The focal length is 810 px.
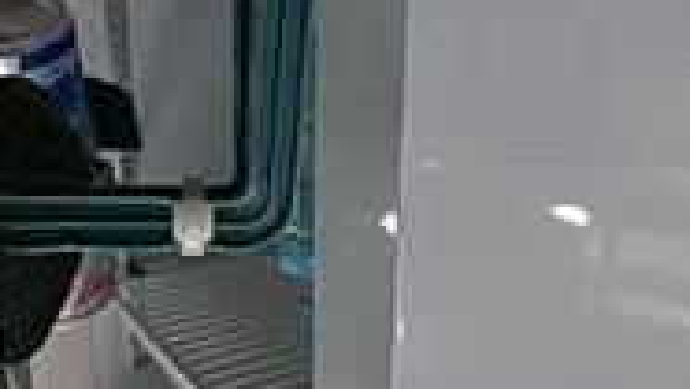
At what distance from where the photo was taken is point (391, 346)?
22.8 centimetres

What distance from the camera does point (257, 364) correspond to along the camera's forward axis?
1.786 ft

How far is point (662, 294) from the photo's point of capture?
0.297 metres

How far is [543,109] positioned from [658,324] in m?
0.114

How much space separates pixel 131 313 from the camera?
599 mm

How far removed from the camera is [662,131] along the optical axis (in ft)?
0.892

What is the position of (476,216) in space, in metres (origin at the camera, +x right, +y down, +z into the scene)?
(0.038, 0.007, 0.233)

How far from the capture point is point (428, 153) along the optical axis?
217 millimetres

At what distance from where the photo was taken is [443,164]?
0.221 m

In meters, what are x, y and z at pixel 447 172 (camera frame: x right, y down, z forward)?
(0.028, -0.006, 0.223)

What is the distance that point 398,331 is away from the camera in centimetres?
22.7

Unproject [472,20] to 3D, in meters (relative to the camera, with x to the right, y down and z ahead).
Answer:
(0.034, -0.046, 0.214)

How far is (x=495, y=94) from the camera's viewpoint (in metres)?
0.225
